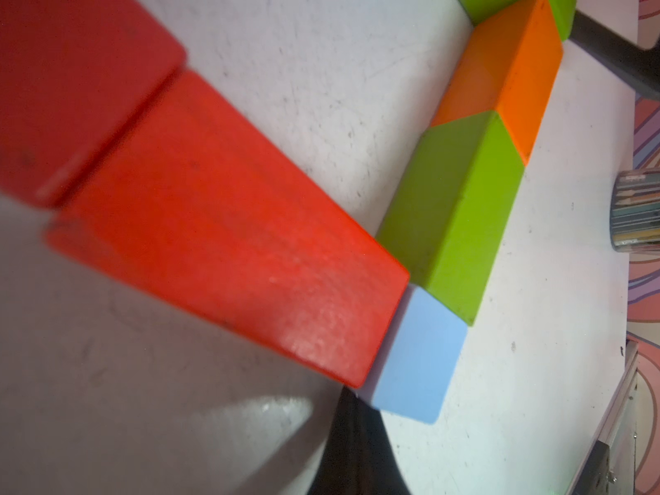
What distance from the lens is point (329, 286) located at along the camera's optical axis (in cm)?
5.7

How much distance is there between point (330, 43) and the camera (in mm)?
79

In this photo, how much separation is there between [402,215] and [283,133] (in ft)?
0.143

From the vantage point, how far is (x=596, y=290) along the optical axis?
25.2 cm

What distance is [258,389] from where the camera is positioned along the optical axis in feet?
0.262

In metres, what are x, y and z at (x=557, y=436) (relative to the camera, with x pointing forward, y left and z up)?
(0.219, -0.193, -0.150)

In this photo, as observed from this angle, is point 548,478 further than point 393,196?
Yes

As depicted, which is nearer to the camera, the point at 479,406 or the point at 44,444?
the point at 44,444

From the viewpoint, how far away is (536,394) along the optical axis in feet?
0.613

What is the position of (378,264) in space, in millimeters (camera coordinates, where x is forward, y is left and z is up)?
(62, -11, -4)

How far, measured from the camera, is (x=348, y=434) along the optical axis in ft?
0.234

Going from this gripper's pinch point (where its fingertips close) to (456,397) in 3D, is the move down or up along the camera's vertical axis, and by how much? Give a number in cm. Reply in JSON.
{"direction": "down", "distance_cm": 2.0}

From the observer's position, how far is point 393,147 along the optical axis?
0.096 meters

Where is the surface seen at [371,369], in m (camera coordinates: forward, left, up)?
(0.066, -0.010, -0.027)

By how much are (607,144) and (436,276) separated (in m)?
0.310

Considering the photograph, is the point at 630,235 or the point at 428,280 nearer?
the point at 428,280

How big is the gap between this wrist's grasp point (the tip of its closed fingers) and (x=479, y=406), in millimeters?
94

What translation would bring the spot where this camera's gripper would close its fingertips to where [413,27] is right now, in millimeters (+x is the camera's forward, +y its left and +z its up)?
(1, -22, 124)

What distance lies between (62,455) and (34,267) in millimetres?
35

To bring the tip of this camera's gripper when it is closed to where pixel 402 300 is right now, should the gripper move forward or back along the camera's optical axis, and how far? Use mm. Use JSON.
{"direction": "back", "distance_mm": 27}

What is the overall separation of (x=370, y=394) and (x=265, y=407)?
34mm

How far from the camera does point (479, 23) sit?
112mm

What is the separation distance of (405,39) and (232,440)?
13.0 centimetres

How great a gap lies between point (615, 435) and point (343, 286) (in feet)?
1.654

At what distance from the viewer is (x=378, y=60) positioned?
8.9 cm

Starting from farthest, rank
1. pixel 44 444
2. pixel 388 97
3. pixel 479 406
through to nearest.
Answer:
pixel 479 406
pixel 388 97
pixel 44 444

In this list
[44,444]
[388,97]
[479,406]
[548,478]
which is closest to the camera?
[44,444]
